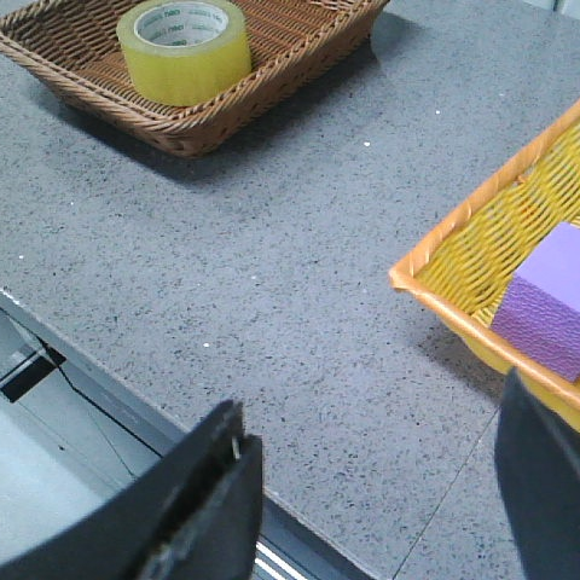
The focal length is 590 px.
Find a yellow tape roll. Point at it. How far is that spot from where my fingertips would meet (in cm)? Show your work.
Where the fingertips would meet: at (378, 439), depth: about 11.7 cm
Yellow tape roll: at (186, 48), depth: about 50.1 cm
Ahead = object depth - fingertip depth = 50.1 - 11.7 = 38.4 cm
Right of the fingertips: about -15.1 cm
Down from the fingertips: about -22.2 cm
Total distance = sqrt(ahead^2 + right^2 + down^2) = sqrt(38.4^2 + (-15.1)^2 + (-22.2)^2) = 46.9 cm
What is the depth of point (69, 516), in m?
1.113
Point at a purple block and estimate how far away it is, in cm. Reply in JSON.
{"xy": [573, 289], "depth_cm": 33.1}
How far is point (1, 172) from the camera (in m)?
0.491
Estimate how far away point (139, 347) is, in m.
0.385
